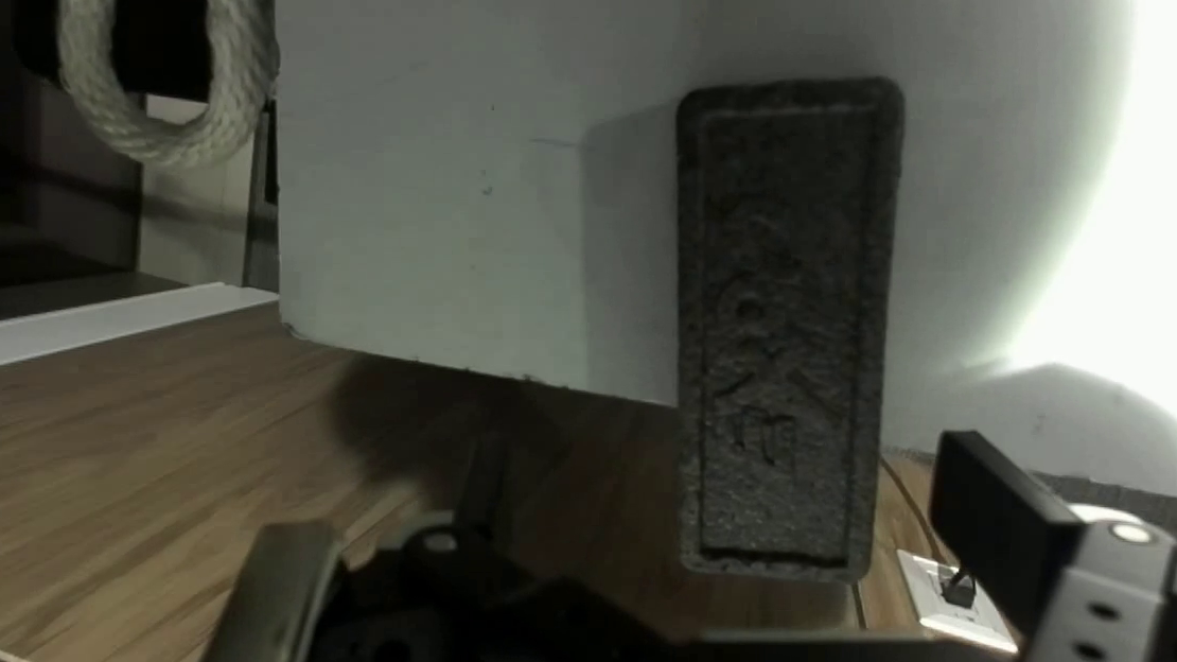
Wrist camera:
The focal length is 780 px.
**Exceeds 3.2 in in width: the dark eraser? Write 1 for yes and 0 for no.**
0

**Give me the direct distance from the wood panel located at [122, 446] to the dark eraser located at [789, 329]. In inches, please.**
approximately 28.5 in

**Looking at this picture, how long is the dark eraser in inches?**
approximately 4.6 in

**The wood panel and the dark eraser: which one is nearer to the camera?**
the dark eraser

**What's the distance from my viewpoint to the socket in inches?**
approximately 29.7 in

